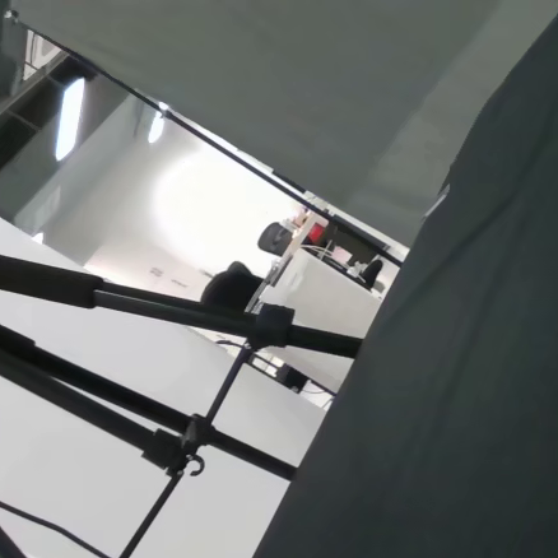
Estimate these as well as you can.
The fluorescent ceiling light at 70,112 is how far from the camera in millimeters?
6641 mm

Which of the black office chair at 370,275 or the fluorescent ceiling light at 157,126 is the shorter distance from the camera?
the black office chair

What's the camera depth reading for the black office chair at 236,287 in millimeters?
3120 mm

